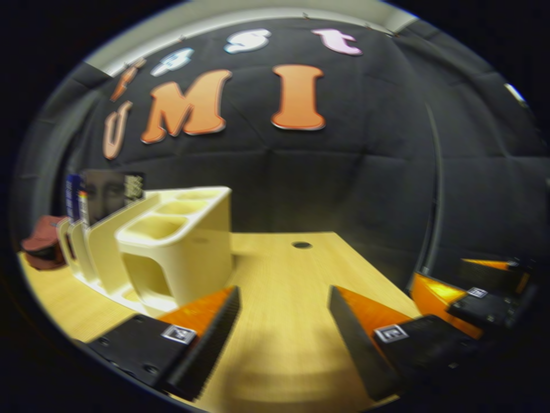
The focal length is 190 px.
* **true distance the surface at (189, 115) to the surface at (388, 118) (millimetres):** 587
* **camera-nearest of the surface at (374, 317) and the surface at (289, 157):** surface at (374, 317)
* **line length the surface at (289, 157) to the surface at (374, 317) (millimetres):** 475
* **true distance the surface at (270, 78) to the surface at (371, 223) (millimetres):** 587
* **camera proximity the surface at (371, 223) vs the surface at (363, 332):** surface at (363, 332)
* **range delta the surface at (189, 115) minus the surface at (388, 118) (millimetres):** 88
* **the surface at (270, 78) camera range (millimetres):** 419
